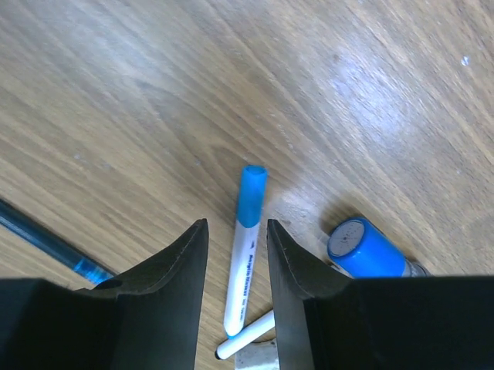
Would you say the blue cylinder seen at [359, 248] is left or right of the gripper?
right
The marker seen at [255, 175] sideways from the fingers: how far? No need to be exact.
1 cm to the right
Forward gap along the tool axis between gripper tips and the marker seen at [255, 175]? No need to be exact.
about 2 cm
